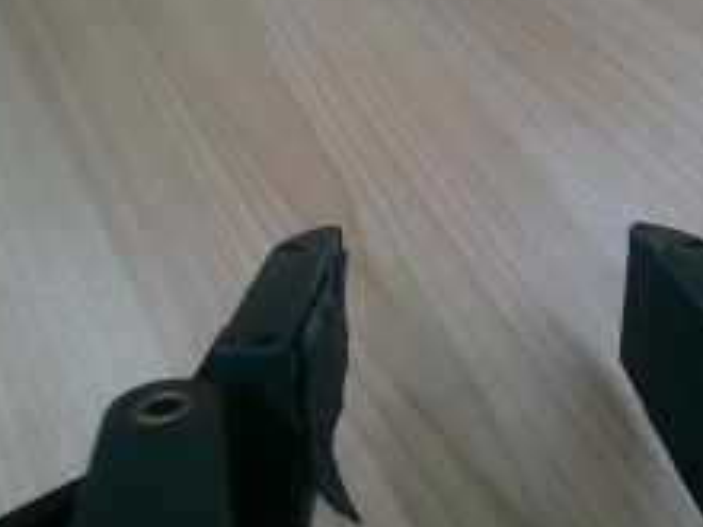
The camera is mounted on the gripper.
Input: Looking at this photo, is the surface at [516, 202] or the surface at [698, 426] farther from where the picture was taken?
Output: The surface at [516, 202]
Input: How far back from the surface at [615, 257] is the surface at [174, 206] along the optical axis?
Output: Approx. 2.4cm
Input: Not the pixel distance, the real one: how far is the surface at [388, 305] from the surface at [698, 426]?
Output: Approx. 6.2cm
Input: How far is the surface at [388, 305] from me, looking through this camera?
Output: Approx. 12.6cm
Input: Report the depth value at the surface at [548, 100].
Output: Approx. 13.9cm
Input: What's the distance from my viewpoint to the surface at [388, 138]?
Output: Approx. 14.2cm
